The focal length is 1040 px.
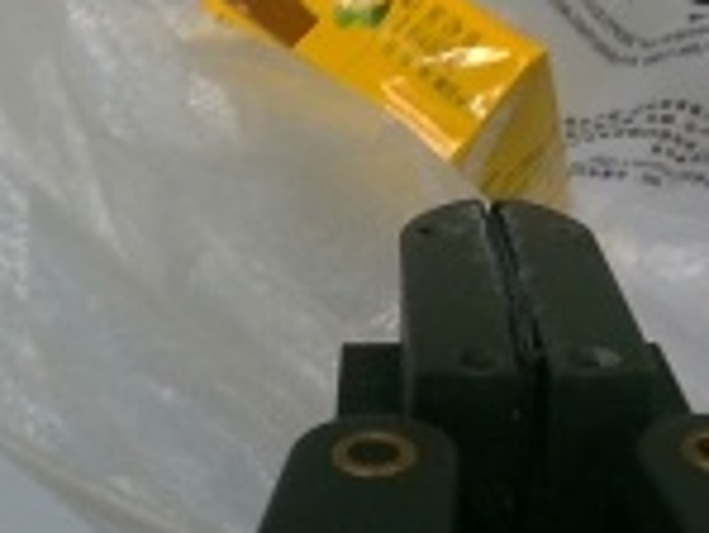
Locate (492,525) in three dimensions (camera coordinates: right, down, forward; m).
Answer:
(0.011, 0.020, 0.079)

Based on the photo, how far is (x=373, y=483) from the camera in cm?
7.1

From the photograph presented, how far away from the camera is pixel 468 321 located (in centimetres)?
8.7

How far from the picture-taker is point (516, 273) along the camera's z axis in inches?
3.75

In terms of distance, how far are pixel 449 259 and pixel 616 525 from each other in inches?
1.26

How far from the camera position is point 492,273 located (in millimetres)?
95

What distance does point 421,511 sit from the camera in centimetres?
6.8

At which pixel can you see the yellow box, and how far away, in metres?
(397, 45), 0.191 metres

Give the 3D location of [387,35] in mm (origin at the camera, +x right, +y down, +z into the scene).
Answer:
(7, -43, 191)

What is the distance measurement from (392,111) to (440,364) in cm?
11.3

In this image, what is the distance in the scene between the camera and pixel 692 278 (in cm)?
26.9

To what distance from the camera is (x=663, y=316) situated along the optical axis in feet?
0.873

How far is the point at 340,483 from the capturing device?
0.232ft
